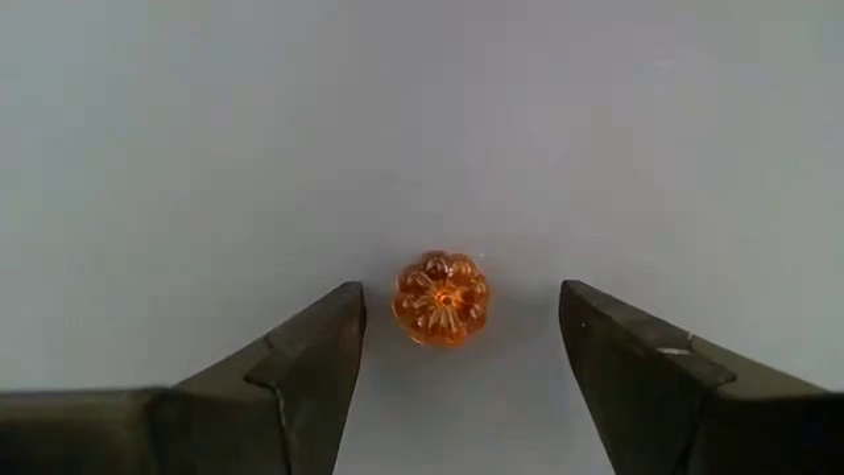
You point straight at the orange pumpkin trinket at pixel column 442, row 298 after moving 0.005m left and 0.006m up.
